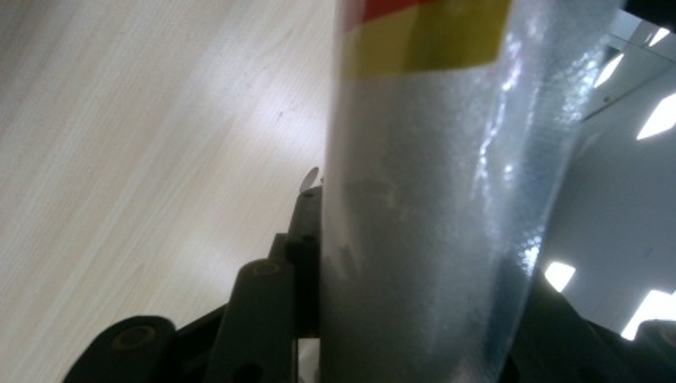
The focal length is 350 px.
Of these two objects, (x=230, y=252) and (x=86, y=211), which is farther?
(x=230, y=252)

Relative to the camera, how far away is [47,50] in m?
0.153

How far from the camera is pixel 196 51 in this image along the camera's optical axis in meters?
0.211

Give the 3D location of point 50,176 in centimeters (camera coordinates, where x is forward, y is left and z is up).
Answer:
(18.3, 15.3, 0.8)

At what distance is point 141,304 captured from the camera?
0.921ft

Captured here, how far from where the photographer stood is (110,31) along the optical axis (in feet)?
0.560

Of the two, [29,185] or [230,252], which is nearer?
[29,185]

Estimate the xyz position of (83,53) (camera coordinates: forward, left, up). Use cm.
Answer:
(16.6, 12.3, 6.7)

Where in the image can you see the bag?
[431,198]

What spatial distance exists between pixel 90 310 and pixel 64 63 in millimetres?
172

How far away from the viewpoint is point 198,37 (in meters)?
0.206

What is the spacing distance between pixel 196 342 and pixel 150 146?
18.4cm

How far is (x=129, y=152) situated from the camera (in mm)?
208

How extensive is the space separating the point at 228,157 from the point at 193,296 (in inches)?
5.97

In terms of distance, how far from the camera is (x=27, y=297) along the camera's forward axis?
207 mm

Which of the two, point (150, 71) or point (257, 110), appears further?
point (257, 110)

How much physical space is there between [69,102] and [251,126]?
121 millimetres

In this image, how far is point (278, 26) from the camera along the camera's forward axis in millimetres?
248
